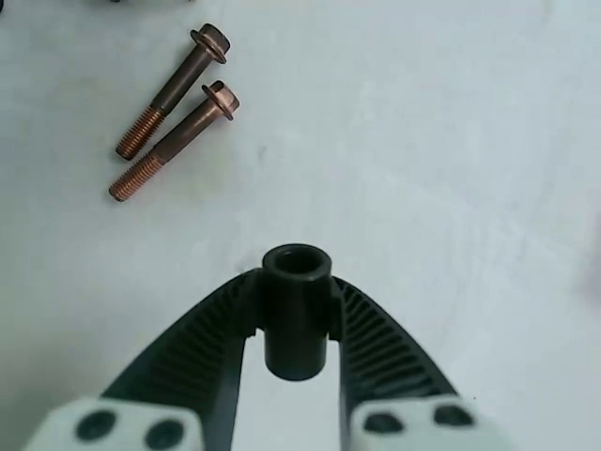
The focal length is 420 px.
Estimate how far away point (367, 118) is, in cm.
22.1
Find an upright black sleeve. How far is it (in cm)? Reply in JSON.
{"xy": [296, 324], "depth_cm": 12.7}
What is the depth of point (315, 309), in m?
0.127
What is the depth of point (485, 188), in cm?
22.8
